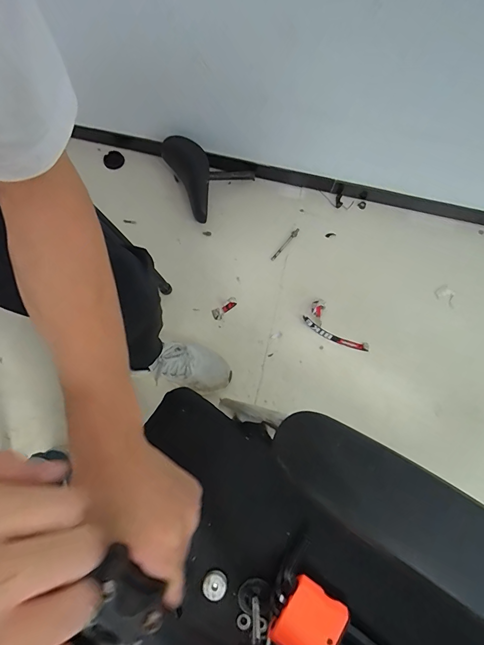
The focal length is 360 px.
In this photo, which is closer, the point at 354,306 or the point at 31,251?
the point at 31,251

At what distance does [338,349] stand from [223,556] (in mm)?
597

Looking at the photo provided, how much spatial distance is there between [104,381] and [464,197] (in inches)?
36.80

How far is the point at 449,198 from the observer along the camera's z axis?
2.903ft

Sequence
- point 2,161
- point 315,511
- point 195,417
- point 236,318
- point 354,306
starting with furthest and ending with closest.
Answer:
point 354,306 > point 236,318 > point 195,417 > point 315,511 > point 2,161

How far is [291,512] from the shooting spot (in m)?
0.33

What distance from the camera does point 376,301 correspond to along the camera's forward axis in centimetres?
95.2

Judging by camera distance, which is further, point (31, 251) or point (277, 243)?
point (277, 243)

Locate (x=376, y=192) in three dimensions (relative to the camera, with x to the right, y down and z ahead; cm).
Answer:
(35.7, -34.5, 95.0)

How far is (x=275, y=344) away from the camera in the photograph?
84.7cm

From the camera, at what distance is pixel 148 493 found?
229 mm

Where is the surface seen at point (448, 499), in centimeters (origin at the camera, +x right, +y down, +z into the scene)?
(9.6, 8.3, 16.6)

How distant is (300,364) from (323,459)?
65.2 cm

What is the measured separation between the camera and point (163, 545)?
210mm

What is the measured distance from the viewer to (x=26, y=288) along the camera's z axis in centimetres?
27.9

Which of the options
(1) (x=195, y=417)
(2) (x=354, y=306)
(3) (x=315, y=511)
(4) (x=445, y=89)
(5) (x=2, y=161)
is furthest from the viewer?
(2) (x=354, y=306)

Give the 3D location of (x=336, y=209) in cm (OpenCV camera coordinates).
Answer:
(25.3, -30.1, 95.4)

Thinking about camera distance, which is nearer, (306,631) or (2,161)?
(2,161)

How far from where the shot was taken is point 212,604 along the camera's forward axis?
1.028 feet

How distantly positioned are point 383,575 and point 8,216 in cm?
45.0

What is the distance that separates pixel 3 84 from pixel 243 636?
0.45m

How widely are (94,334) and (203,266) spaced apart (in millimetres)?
656
